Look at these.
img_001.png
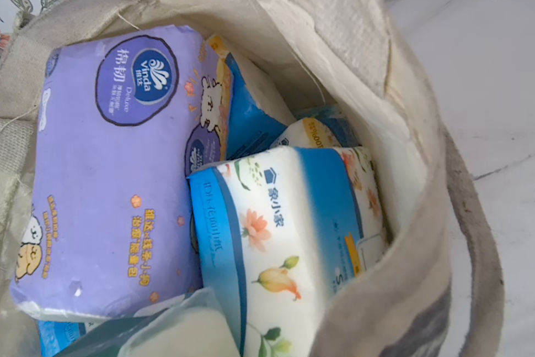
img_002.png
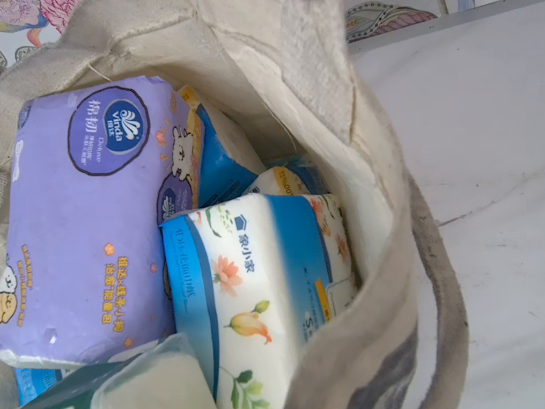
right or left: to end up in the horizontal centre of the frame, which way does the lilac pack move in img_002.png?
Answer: Right.
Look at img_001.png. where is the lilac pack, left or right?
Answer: Left.
